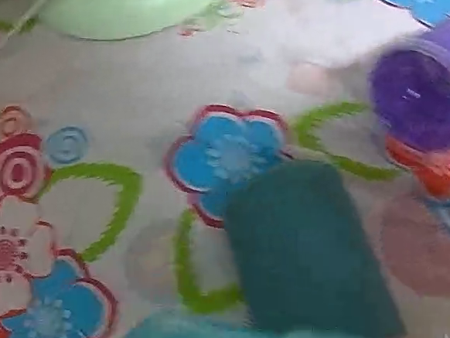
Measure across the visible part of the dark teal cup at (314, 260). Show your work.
Real span: about 6.3 cm
Opposite edges: (241, 289), (368, 239)
Span in the image = sqrt((368 - 241)^2 + (289 - 239)^2) = 136 px
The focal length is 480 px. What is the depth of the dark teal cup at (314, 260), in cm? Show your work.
Depth = focal length * real span / span in the image = 480 * 6.3 / 136 = 22.2 cm
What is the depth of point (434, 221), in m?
0.261
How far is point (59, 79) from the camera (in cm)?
30.3
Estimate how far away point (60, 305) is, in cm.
25.1
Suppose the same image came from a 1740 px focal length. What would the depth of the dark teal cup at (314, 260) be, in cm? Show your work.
Depth = focal length * real span / span in the image = 1740 * 6.3 / 136 = 80.6 cm
